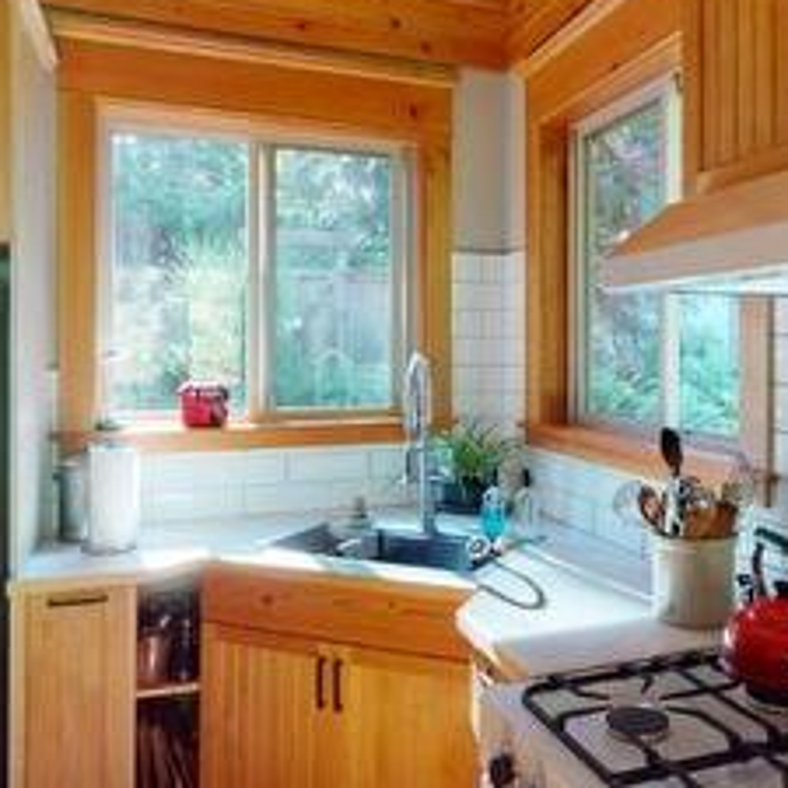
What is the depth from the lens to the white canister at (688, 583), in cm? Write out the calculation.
Edges: (694, 539), (694, 632)
Actual size across the view ≈ 17.4 cm
Size in pixels = 632 − 539 = 93 px
Focal length ≈ 970 px
Depth = focal length × actual size / size in pixels = 970 × 17.4 / 93 = 181.5 cm
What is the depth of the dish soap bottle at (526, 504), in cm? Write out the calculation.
Edges: (523, 466), (525, 543)
Actual size across the view ≈ 22.9 cm
Size in pixels = √((525 − 523)² + (543 − 466)²) = 77 px
Depth = focal length × actual size / size in pixels = 970 × 22.9 / 77 = 288.5 cm
